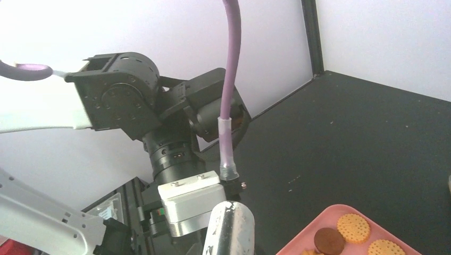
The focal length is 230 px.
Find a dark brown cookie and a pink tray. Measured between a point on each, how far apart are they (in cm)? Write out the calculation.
Dark brown cookie: pixel (329, 240), depth ≈ 36.4 cm
Pink tray: pixel (301, 244), depth ≈ 39.0 cm
Offset across the image ≈ 4.1 cm
Depth offset = 39.0 − 36.4 = 2.6 cm
Total distance = √(offset across the image² + depth offset²) = √(4.1² + 2.6²) = 4.9 cm
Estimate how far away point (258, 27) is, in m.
0.683
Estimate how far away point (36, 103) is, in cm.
20.1
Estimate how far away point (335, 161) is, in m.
0.496
